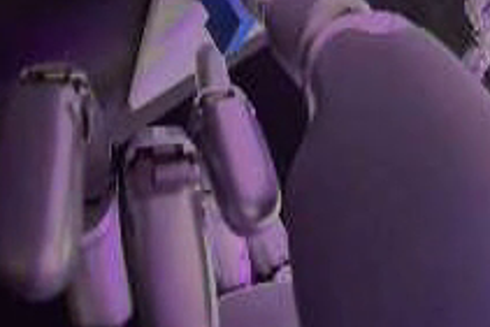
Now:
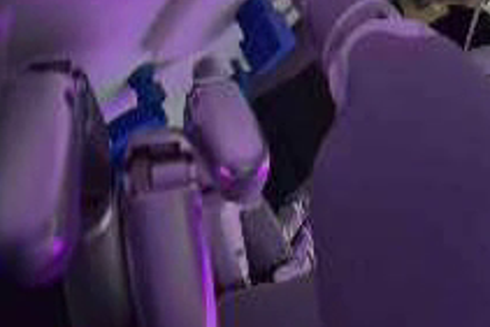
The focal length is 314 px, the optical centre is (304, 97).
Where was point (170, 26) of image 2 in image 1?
out of view
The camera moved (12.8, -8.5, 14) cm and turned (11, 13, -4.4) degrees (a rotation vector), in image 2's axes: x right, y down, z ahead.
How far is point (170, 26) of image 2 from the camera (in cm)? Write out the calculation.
Match in image 1: out of view, so can't triangulate
Depth ≈ 11.6 cm
